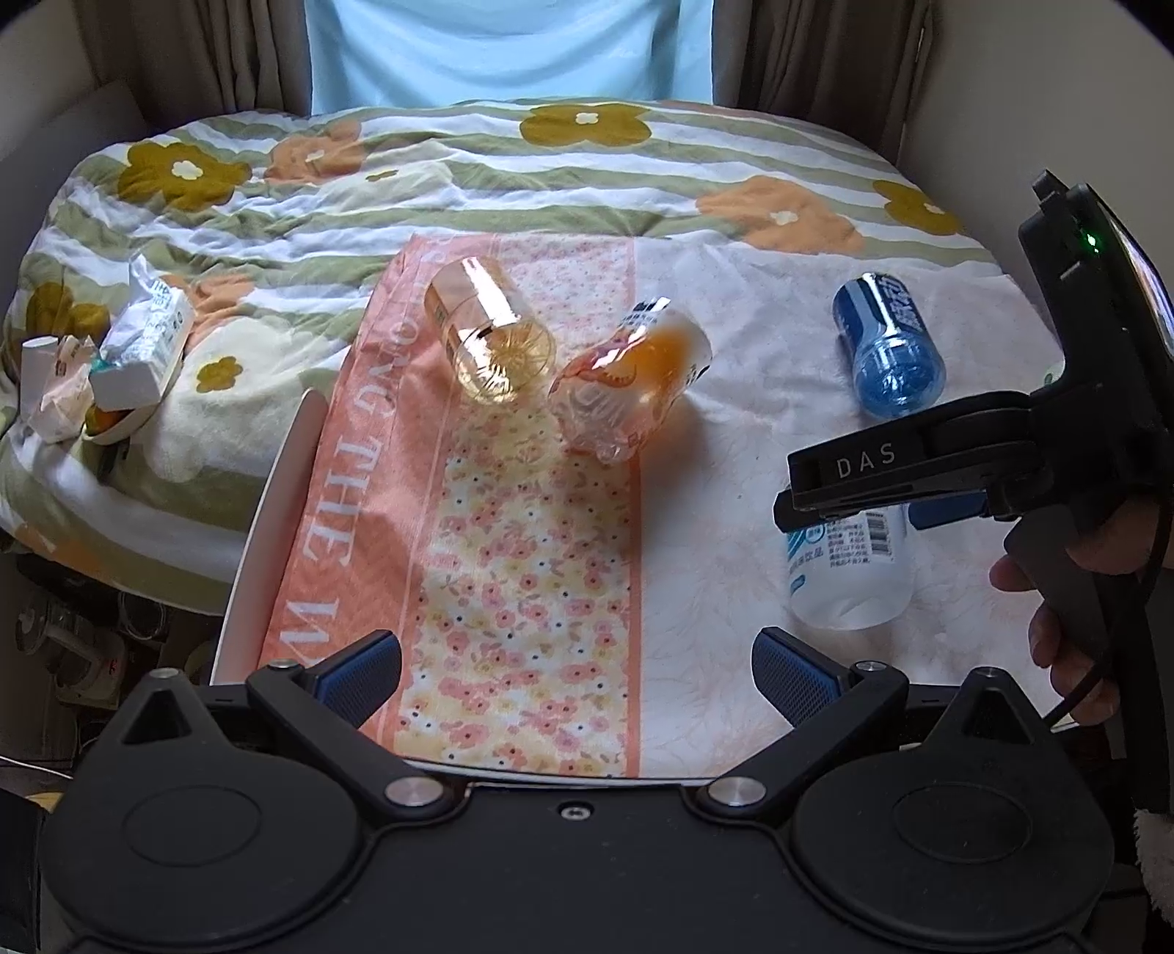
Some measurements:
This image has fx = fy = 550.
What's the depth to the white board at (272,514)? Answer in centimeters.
25.2 cm

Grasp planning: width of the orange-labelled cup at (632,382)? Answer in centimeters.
5.3 cm

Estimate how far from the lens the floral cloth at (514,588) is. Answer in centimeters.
26.8 cm

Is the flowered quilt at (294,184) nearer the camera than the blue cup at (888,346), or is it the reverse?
the blue cup

